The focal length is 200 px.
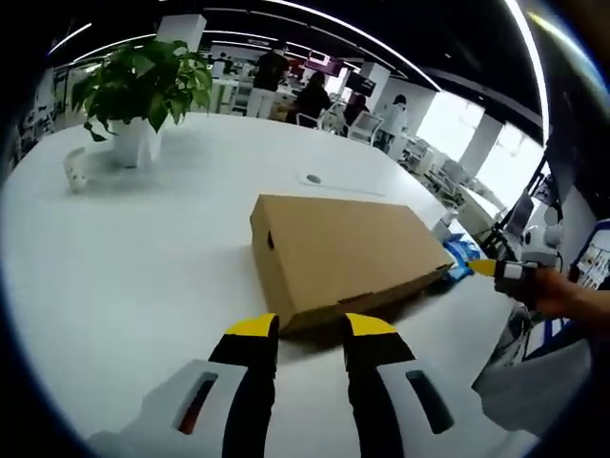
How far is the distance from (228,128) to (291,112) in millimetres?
2124

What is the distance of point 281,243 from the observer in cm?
19.4

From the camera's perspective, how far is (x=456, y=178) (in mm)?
3454

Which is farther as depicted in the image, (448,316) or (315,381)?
(448,316)

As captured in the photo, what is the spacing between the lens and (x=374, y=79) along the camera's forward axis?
5160 millimetres

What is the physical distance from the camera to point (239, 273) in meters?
0.252

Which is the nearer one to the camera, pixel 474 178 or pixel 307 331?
pixel 307 331

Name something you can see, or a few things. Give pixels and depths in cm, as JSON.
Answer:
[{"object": "closed shoe box", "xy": [338, 254], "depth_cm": 20.6}]

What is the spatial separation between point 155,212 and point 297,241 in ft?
0.864

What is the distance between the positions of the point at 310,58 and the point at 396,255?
11.137 ft

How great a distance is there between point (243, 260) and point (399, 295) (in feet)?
0.731

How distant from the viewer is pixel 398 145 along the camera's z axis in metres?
3.684

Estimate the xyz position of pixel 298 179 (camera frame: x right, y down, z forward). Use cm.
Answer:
(-3.5, -11.9, 49.6)

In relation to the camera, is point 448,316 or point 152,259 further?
point 448,316

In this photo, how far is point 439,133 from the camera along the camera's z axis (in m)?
4.105

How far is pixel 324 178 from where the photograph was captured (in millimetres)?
549

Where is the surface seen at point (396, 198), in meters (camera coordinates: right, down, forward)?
(0.284, -0.096, 0.632)

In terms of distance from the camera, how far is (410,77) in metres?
4.501
